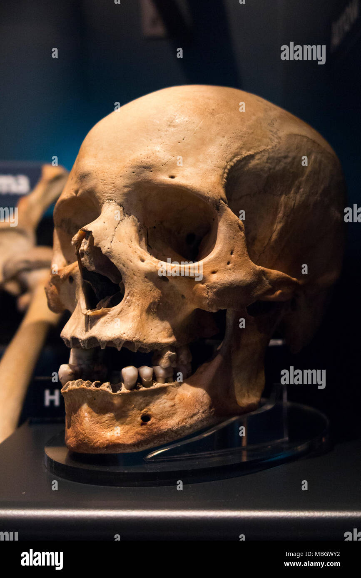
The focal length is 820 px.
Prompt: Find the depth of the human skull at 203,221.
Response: about 45.9 centimeters

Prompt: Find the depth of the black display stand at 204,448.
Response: about 43.2 centimeters

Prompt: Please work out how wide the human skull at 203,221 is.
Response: about 15.5 centimeters

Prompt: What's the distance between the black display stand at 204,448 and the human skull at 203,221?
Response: about 12.5 centimeters

